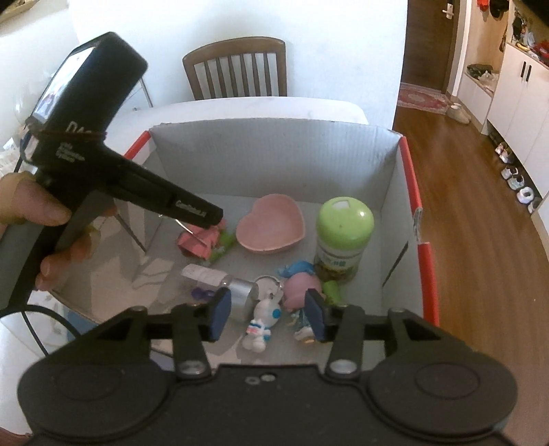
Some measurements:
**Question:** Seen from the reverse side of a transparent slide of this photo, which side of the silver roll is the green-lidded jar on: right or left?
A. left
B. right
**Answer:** A.

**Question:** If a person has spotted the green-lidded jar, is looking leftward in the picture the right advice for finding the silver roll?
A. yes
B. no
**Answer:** A.

